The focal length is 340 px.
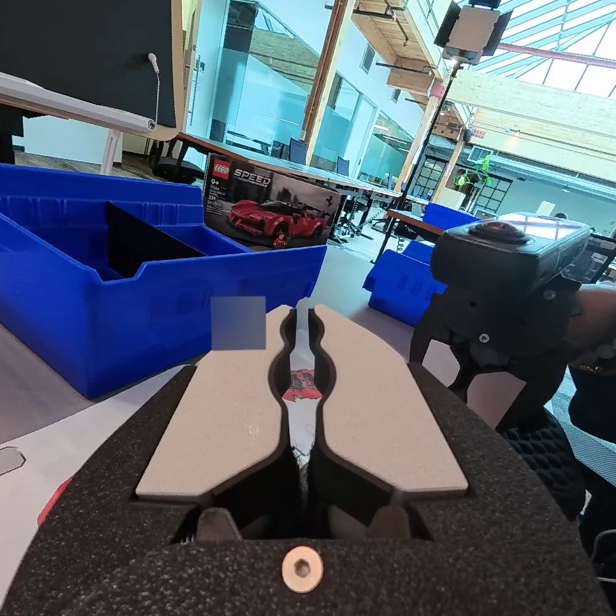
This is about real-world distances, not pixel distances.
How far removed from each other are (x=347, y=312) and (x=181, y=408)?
46.0 cm

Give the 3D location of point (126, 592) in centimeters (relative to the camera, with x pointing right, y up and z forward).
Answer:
(-2.6, -4.0, 4.4)

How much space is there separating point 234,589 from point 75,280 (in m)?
0.188

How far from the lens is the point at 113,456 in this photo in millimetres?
68

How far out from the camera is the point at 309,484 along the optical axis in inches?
8.32

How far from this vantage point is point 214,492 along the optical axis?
61mm

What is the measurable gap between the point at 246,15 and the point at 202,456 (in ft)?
20.239

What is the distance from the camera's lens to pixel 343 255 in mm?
891

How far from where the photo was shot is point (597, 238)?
6.838 feet

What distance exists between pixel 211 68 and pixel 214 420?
5.999m

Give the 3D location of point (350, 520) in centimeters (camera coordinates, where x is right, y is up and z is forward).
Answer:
(2.3, -12.4, 19.0)

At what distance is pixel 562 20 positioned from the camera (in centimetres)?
462.6

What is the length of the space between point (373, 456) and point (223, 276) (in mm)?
227

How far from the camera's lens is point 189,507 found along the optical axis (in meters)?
0.059

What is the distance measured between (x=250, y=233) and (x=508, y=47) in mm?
6401

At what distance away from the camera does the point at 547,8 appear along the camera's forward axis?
4478mm

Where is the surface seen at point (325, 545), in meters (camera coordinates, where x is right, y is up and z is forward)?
(0.002, -0.037, 0.050)

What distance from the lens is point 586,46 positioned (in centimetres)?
485.8
